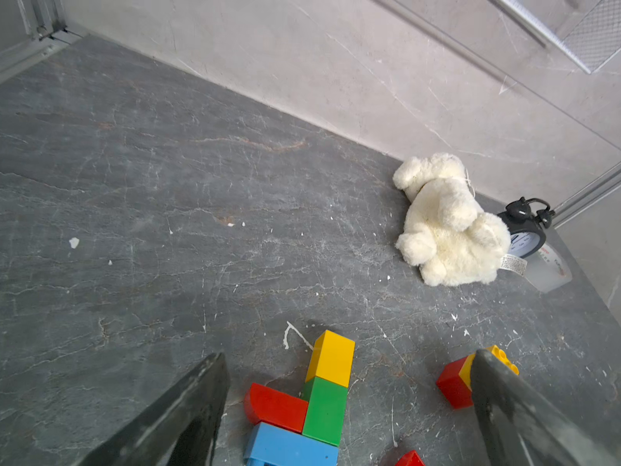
Lateral shift needed to align the end effector with the yellow brick seen at (330,364)? (Unit: inches) Answer: left 0.7 in
If the gripper were to line up with the lego seen at (270,406), would it shift left or right? Answer: left
In the direction the fingers point, how far is the lego seen at (270,406) ahead of the jaws? (Unit: inches) Answer: approx. 2.1 in
How far is the yellow brick seen at (330,364) in front of your fingers, counting only the gripper's forward direction? (Unit: inches) Answer: approx. 3.6 in
